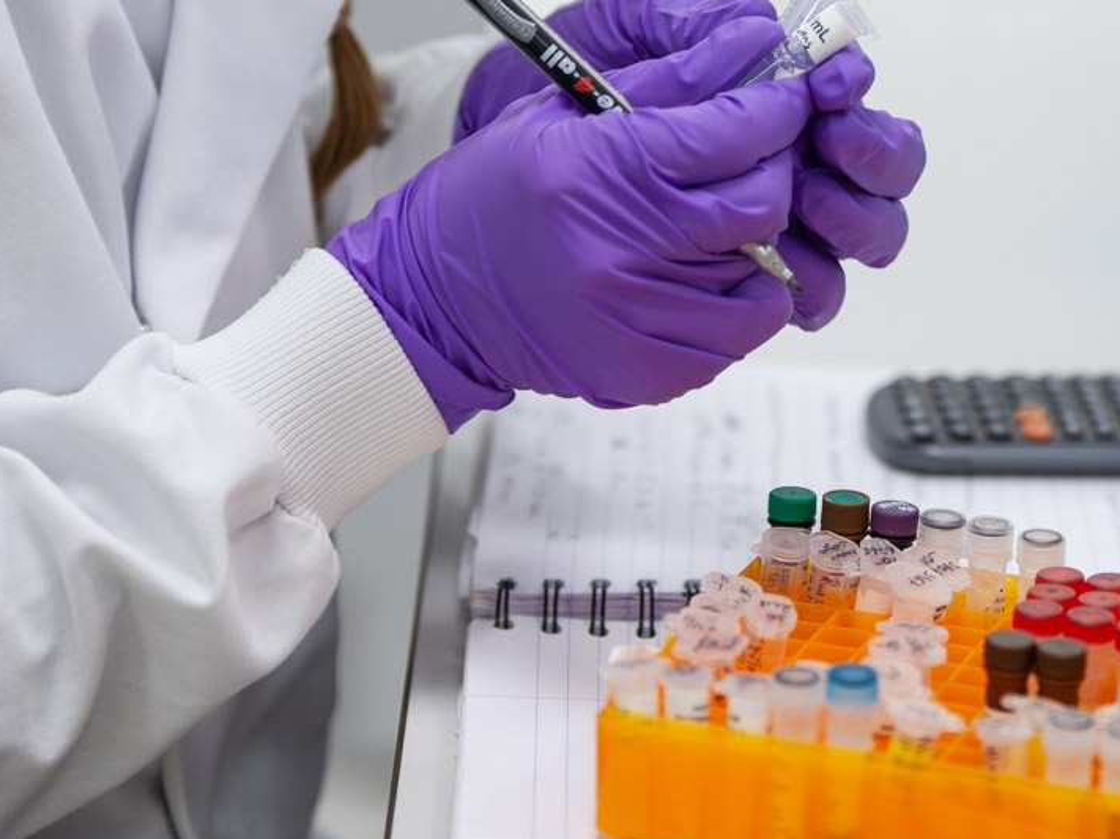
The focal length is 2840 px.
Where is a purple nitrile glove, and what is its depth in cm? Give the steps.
Location: (594, 240)
Edge pixels: (397, 336), (810, 115)
Size in the image = sqrt((810 - 397)^2 + (336 - 115)^2) = 468 px
Physical size: about 10.6 cm
Distance from the camera = focal length * physical size / size in the image = 2840 * 10.6 / 468 = 64.3 cm
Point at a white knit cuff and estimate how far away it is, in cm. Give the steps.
Location: (322, 388)
Edge pixels: (260, 299), (388, 480)
Size in the image = sqrt((388 - 260)^2 + (480 - 299)^2) = 222 px
Physical size: about 5.0 cm
Distance from the camera = focal length * physical size / size in the image = 2840 * 5.0 / 222 = 64.0 cm
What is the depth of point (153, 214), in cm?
69.1
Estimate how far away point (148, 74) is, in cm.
70.6
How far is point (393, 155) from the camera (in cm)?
81.6
